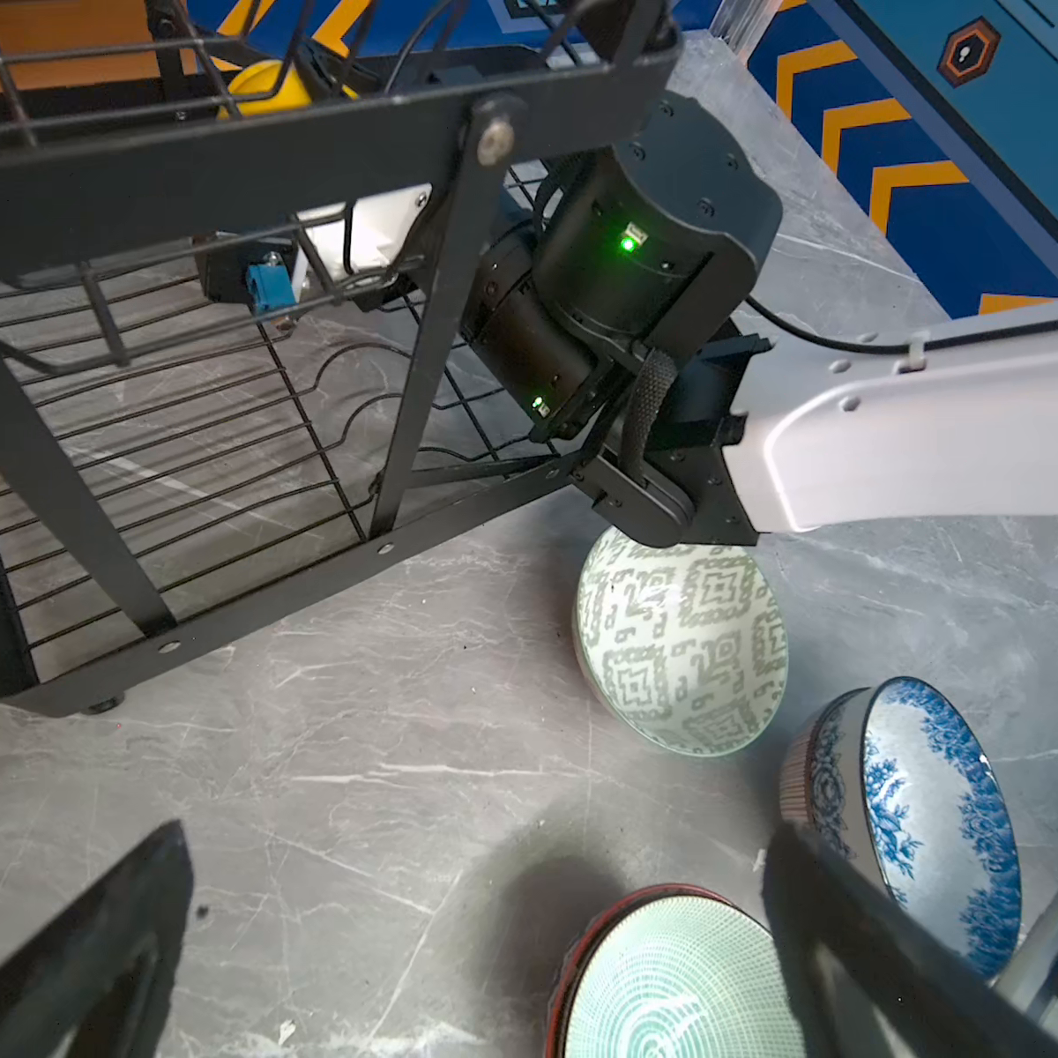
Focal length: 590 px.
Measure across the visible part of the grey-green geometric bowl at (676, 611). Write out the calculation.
Real span: about 11.1 cm
Opposite edges: (576, 630), (786, 662)
Span in the image = sqrt((786 - 576)^2 + (662 - 630)^2) = 212 px
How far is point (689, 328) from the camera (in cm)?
22.1
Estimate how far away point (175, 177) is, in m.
0.091
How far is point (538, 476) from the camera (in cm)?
30.8
